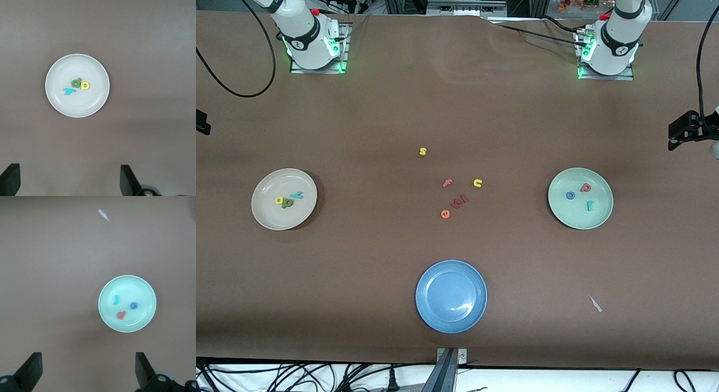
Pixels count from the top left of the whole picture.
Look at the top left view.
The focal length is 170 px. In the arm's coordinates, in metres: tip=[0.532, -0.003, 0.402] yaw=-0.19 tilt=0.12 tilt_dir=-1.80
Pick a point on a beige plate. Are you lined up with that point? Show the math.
Beige plate: pixel (57, 99)
Going straight down, the gripper lands at: (79, 95)
Offset right in the image: about -0.068 m
Offset up in the image: about -0.011 m
Image right, in the arm's axes = (cos(yaw), sin(yaw)) = (cos(-0.19), sin(-0.19)) = (0.982, -0.189)
Image up, in the arm's axes = (-sin(yaw), cos(yaw)) = (0.189, 0.982)
Move = offset right * image right + offset up * image up = -0.068 * (0.982, -0.189) + (-0.011) * (0.189, 0.982) = (-0.069, 0.002) m
Target = tip + move = (0.532, -0.003) + (-0.069, 0.002) = (0.463, -0.001) m
Distance to move = sqrt((-0.069)^2 + 0.002^2) = 0.069 m
Lined up (within 0.02 m)? 0.069 >= 0.02, so no
